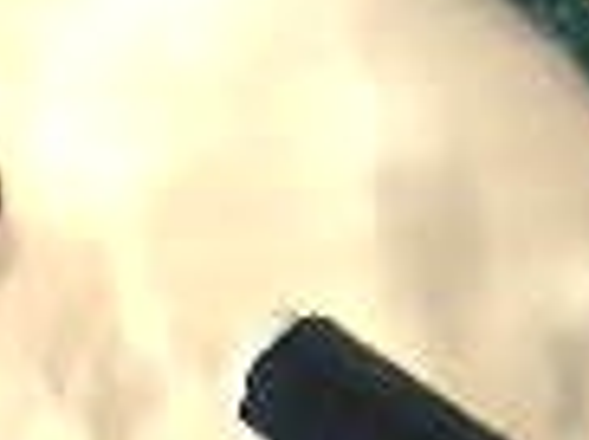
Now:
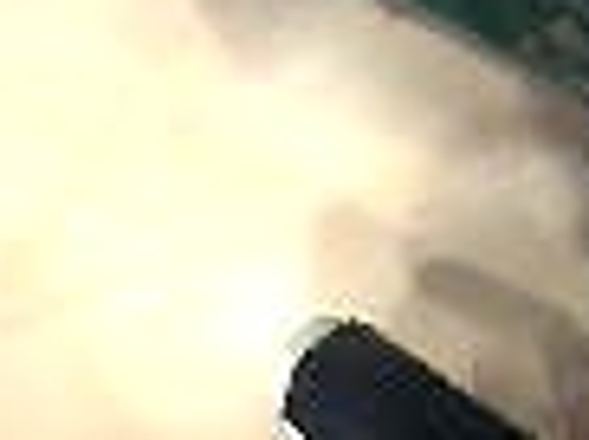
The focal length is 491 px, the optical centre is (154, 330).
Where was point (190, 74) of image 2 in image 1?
[449, 0]
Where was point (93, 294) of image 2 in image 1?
[387, 56]
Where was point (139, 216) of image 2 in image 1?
[417, 34]
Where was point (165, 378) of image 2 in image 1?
[406, 90]
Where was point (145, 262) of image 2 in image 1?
[414, 48]
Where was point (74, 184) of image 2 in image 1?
[394, 18]
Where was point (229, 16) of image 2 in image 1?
out of view
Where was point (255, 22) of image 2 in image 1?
out of view
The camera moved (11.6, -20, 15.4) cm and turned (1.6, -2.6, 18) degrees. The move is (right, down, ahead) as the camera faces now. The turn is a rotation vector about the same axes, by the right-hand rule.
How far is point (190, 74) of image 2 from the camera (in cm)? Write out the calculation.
In image 1: (449, 0)
Lens distortion: too large to triangulate
Depth by eye ≈ 8.4 cm
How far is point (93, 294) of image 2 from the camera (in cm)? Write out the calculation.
In image 1: (387, 56)
Lens distortion: too large to triangulate
Depth by eye ≈ 11.8 cm
